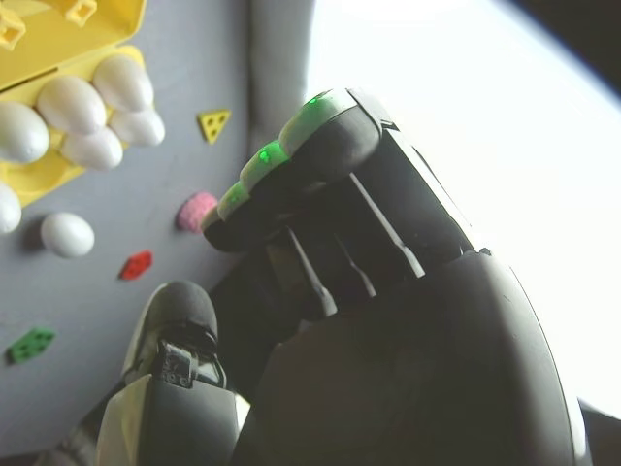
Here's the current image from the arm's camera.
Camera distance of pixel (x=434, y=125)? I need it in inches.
15.3

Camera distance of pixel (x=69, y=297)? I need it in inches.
16.5

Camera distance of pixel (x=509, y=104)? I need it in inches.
13.3

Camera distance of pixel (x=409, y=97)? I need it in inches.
14.8

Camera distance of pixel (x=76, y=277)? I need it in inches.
16.0

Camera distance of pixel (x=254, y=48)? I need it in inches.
16.2

